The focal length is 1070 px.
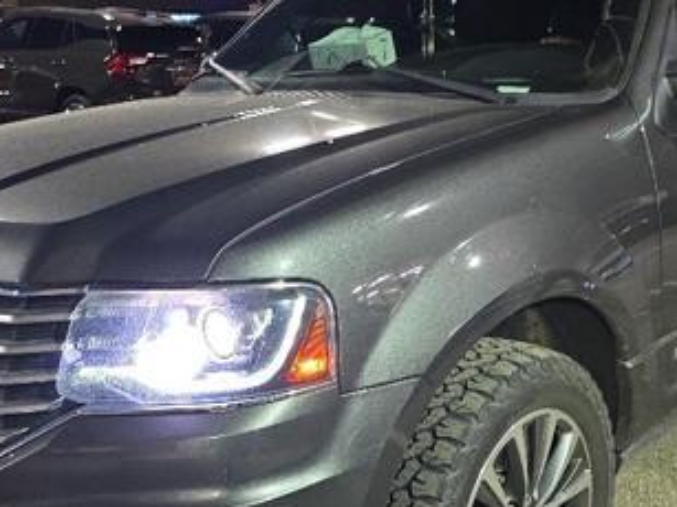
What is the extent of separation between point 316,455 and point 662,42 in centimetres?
166

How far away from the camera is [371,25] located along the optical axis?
11.7 feet

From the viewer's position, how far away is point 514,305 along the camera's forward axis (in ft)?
7.50

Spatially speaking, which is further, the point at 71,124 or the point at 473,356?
the point at 71,124

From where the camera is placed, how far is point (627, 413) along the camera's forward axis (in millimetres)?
2749

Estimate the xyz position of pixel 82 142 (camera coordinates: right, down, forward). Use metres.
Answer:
(-0.62, -0.27, 2.66)

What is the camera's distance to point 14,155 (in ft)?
8.46

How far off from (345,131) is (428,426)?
791 millimetres

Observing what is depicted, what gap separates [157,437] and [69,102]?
38.2 ft

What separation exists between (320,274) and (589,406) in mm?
887

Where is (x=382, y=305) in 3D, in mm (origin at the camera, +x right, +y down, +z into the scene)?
(84, 99, 2030)

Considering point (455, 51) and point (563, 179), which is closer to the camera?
point (563, 179)

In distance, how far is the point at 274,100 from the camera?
315 cm

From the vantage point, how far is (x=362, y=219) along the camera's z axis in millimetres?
2057

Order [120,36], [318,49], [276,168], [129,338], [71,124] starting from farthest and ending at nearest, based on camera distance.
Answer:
[120,36] → [318,49] → [71,124] → [276,168] → [129,338]

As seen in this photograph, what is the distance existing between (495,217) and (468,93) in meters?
0.75

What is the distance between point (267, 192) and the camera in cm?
212

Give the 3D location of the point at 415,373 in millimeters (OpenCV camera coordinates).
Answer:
(150, 233, 2059)

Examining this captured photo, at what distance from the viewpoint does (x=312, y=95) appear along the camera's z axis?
319cm

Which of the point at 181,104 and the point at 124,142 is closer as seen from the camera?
the point at 124,142

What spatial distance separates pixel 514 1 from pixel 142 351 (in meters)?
1.86

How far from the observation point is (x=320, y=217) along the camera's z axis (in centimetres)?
203

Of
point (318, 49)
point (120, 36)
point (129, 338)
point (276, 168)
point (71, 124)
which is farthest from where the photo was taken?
point (120, 36)
